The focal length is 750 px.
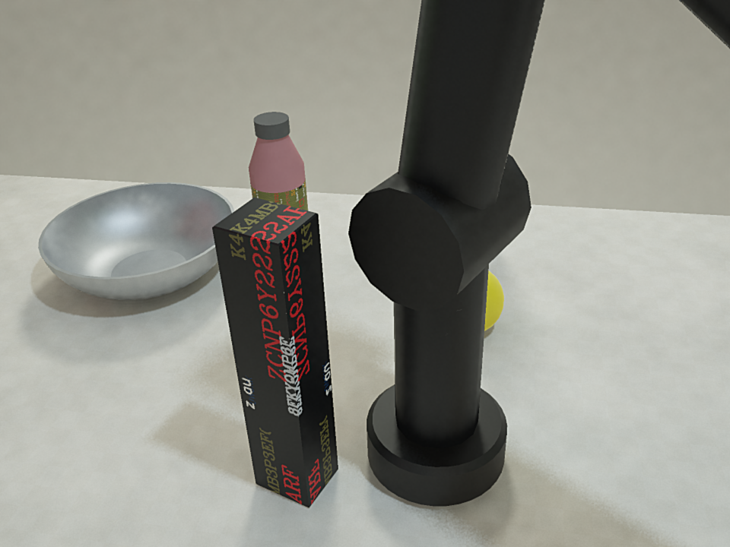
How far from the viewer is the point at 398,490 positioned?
0.469 meters

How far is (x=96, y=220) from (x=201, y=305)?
161mm

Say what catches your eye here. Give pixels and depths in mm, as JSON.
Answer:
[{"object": "box", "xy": [280, 344], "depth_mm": 402}]

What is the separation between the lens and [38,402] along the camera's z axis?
1.846 feet

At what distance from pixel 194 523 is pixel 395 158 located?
1.925m

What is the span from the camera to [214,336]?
62.2 cm

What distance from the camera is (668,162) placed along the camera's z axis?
2223 mm

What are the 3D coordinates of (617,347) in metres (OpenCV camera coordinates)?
(0.200, 0.059, 0.592)

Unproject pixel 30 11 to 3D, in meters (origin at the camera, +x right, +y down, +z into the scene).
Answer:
(-1.791, -1.401, 3.998)

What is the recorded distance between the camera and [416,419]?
1.498 ft

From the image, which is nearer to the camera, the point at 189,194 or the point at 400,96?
the point at 189,194

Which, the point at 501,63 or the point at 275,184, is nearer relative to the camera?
the point at 501,63

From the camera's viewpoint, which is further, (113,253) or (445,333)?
(113,253)

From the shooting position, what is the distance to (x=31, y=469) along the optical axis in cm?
50.7

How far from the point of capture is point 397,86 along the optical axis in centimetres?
284.6

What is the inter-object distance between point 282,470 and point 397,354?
10.4 centimetres

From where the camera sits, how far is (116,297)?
0.632m

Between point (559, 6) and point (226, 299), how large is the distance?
372.4 cm
